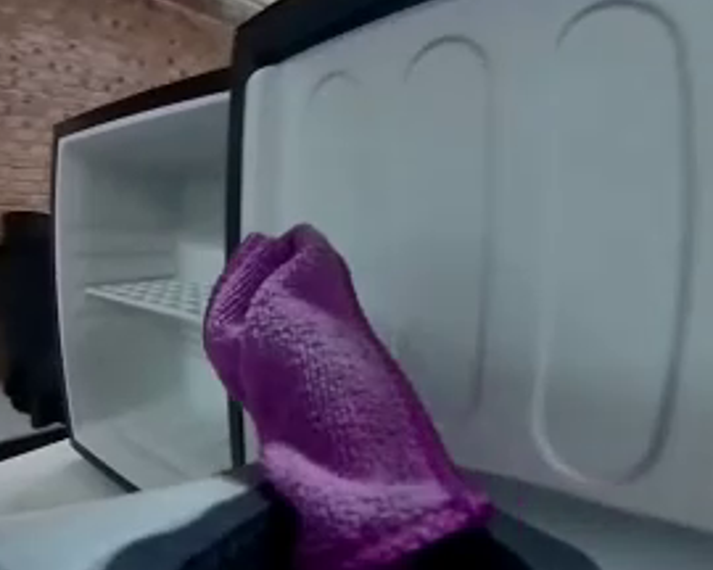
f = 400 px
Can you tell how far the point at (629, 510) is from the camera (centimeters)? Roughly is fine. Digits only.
10
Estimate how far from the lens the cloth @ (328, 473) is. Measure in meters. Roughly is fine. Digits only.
0.08
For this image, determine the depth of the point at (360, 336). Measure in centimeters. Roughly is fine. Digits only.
10
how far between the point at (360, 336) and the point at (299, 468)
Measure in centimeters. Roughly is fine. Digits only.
3
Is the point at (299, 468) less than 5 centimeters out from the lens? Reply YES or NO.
NO
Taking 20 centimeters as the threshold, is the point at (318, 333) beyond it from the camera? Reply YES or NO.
NO
